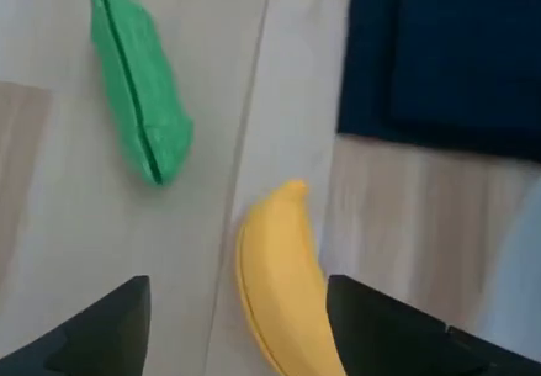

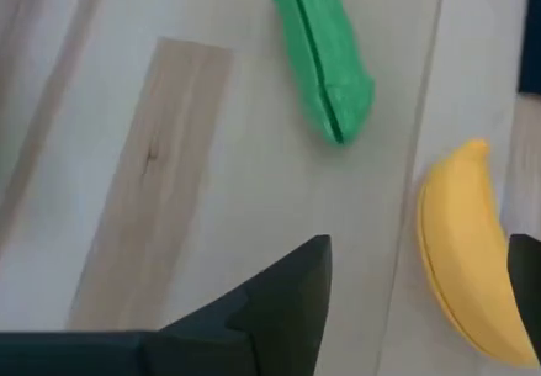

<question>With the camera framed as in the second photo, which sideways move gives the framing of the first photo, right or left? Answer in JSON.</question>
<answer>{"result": "right"}</answer>
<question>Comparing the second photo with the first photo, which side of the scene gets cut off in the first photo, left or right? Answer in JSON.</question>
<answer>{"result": "left"}</answer>
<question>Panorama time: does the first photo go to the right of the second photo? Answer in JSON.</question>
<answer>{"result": "yes"}</answer>
